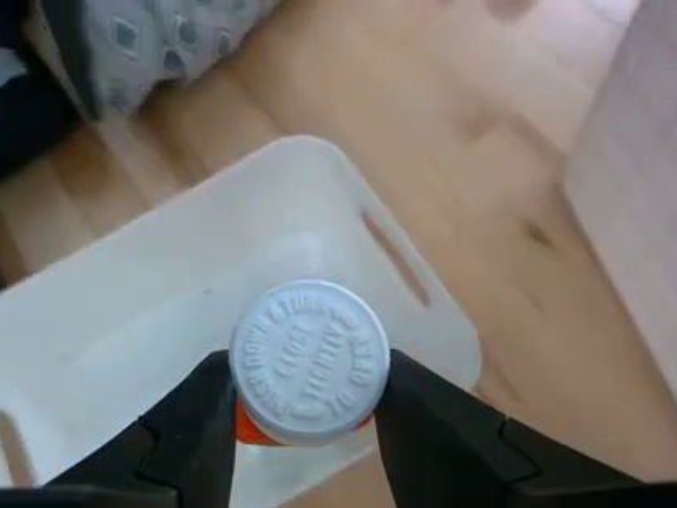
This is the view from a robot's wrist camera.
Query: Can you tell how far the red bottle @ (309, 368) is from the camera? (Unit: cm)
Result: about 9.5 centimetres
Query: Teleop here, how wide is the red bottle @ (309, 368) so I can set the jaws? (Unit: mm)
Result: about 29 millimetres
